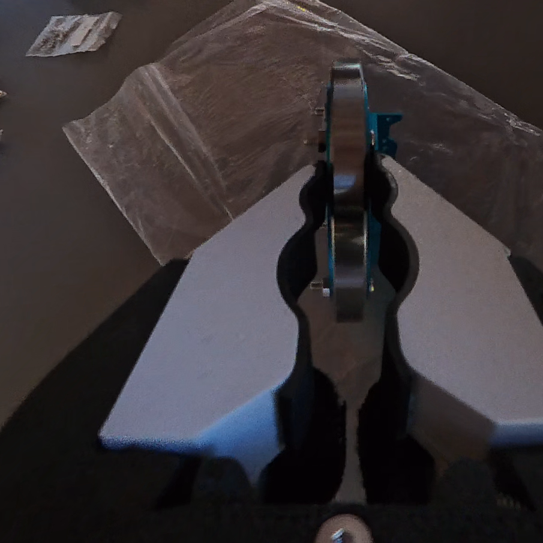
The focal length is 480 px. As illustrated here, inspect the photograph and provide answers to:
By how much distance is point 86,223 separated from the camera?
278 mm

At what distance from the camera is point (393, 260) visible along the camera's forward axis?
0.348 feet

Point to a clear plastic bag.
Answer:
[215,108]

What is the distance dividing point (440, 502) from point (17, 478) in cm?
5.1

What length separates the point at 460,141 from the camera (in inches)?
8.60

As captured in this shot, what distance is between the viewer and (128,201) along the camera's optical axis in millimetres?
274

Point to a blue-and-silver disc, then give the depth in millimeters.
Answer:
(348,183), 131 millimeters

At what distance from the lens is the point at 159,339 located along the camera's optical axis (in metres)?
0.08

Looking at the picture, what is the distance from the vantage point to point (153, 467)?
6.8 centimetres

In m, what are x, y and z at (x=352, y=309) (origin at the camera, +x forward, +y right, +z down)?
(0.150, 0.027, 0.011)

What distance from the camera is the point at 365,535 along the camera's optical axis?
0.06 meters

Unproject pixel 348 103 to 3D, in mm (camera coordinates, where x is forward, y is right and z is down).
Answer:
(134, 23, -50)

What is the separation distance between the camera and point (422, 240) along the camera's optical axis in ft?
0.32
